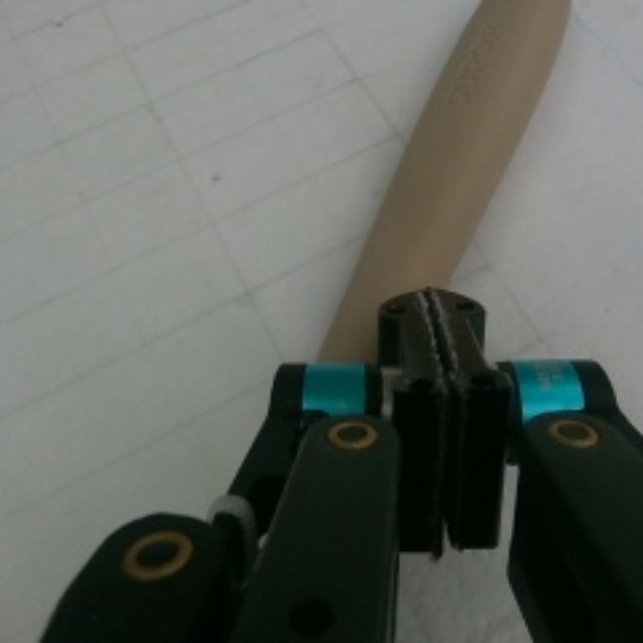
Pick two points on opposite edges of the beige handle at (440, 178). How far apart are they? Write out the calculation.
True span ~ 1.7 cm
Opposite edges: (402, 159), (485, 201)
Span in pixels = sqrt((485 - 402)**2 + (201 - 159)**2) = 93 px
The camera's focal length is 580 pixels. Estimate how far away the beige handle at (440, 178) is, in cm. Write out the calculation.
Distance from the camera = focal length * true span / span in pixels = 580 * 1.7 / 93 = 10.6 cm
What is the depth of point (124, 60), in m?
0.146
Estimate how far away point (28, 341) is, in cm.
11.9
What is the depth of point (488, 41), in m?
0.114
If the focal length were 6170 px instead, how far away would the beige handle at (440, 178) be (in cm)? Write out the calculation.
Distance from the camera = focal length * true span / span in pixels = 6170 * 1.7 / 93 = 112.8 cm
